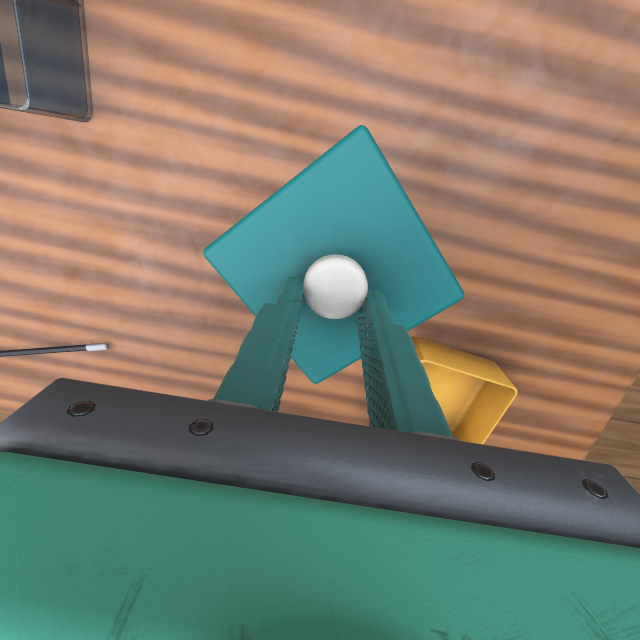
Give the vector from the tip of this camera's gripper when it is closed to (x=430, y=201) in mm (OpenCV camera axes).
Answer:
(107, -112, 151)

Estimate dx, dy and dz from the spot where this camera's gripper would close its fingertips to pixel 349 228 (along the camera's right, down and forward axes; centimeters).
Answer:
(1.0, -4.3, -0.4)

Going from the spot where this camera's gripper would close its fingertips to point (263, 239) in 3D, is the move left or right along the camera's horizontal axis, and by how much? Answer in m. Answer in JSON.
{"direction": "left", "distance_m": 0.041}

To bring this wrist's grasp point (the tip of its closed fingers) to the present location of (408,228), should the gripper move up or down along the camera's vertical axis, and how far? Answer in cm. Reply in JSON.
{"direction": "up", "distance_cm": 4.3}

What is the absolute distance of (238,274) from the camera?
0.218 m

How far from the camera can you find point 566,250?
37.5cm

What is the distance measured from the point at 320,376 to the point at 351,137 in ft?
0.495

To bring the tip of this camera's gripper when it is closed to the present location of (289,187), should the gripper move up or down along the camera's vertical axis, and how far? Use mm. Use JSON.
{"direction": "up", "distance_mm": 64}

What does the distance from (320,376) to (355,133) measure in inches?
6.02

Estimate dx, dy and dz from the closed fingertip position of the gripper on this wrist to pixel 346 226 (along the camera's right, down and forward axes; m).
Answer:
(0.008, -0.044, -0.004)

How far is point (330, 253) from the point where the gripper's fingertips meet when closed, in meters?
0.030

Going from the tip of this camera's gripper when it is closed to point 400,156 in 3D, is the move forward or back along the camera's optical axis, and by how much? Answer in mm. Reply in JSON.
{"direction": "forward", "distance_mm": 135}

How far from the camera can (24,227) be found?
1.258ft

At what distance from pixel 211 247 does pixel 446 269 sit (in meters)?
0.143

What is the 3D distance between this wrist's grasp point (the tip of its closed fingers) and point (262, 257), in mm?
51

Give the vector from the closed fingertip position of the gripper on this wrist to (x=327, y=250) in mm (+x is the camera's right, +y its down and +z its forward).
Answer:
(-3, -31, 2)

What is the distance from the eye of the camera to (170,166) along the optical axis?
354mm

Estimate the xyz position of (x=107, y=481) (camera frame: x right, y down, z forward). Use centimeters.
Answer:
(-3.4, 2.6, 5.6)

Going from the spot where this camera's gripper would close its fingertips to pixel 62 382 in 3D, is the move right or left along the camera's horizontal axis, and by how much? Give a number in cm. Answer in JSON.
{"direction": "left", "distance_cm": 6.3}

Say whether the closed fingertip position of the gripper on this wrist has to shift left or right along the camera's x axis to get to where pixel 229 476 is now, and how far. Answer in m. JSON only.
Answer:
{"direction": "left", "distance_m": 0.023}
